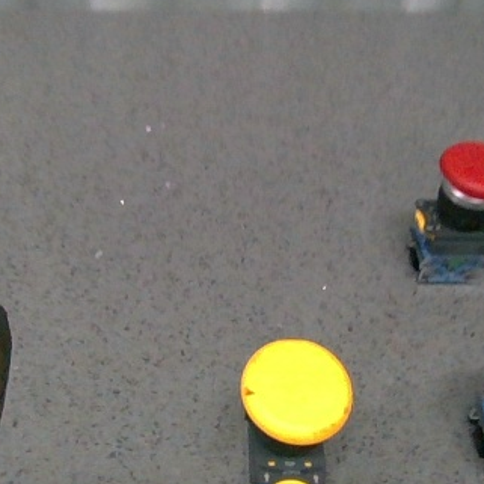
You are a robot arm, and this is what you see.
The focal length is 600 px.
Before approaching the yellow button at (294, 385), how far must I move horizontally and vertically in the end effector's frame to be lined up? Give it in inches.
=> To center the yellow button at (294, 385) on the tool axis, the gripper moves 1.0 inches right and 3.6 inches down.
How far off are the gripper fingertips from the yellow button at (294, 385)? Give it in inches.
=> Distance from the claw tips to the yellow button at (294, 385) is estimated at 4.6 inches.
